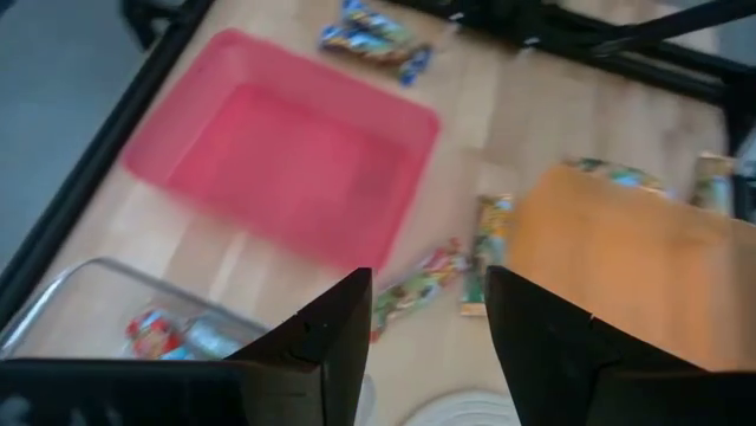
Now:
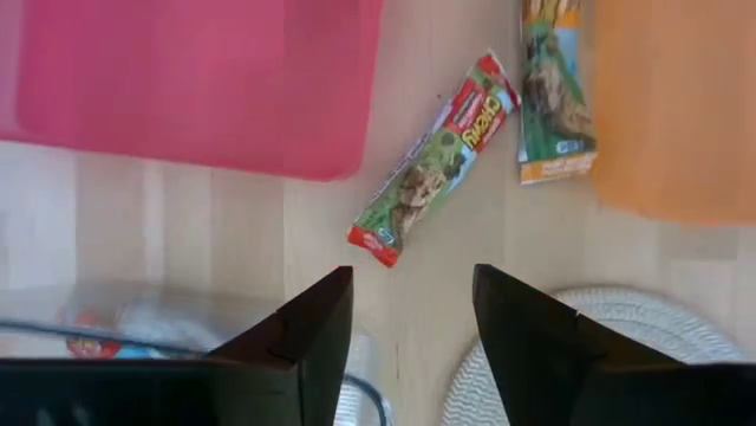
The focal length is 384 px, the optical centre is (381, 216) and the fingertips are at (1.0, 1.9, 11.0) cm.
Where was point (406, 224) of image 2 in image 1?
[390, 317]
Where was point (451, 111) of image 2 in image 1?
[430, 261]
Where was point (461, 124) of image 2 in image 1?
[433, 269]
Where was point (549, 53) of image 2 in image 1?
[487, 245]
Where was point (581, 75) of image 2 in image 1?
[503, 262]
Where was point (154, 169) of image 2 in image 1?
[239, 240]
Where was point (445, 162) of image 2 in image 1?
[420, 288]
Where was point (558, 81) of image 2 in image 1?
[490, 261]
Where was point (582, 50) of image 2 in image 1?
[505, 249]
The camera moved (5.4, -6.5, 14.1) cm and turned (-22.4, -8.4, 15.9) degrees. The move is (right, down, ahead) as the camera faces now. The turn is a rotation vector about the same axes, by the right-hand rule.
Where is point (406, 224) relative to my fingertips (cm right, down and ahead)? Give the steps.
In image 1: (390, 317)
Lens distortion: small
With the camera's turn undone = (390, 317) rotated by (22.4, 8.4, -15.9) degrees = (453, 152)
Disparity in y = 152 - 224 = -72 px
Pixels from centre = 152 - 216 = -64 px
Depth = (focal length · move down - pixels from centre · move ahead) / disparity = (384 · (-6.5) - (-64) · 14.1) / (-72) = (-2496 - (-902.4)) / (-72) = -1593.6 / (-72) = 22.1 cm
Right of the camera = (x - centre x) · depth / focal length = (406 - 381) · 22.1 / 384 = 1.4 cm
Down from the camera = (y - centre y) · depth / focal length = (224 - 216) · 22.1 / 384 = 0.5 cm
From the fingertips = (right, down, depth) - fingertips = (1.4, 0.5, 22.1) - (1.0, 1.9, 11.0) = (0.4, -1.4, 11.1) cm
Is that point where the fingertips would close? no
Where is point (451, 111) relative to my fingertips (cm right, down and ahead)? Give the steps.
In image 1: (430, 261)
Lens distortion: small
With the camera's turn undone = (430, 261) rotated by (22.4, 8.4, -15.9) degrees = (481, 84)
Disparity in x = 481 - 451 = 30 px
Pixels from centre = 481 - 381 = 100 px
Depth = (focal length · move right - pixels from centre · move ahead) / disparity = (384 · 5.4 - 100 · 14.1) / 30 = (2073.6 - 1410) / 30 = 663.6 / 30 = 22.1 cm
Right of the camera = (x - centre x) · depth / focal length = (451 - 381) · 22.1 / 384 = 4.0 cm
Down from the camera = (y - centre y) · depth / focal length = (111 - 216) · 22.1 / 384 = -6.0 cm
From the fingertips = (right, down, depth) - fingertips = (4.0, -6.0, 22.1) - (1.0, 1.9, 11.0) = (3.0, -7.9, 11.1) cm
Is that point where the fingertips would close? no
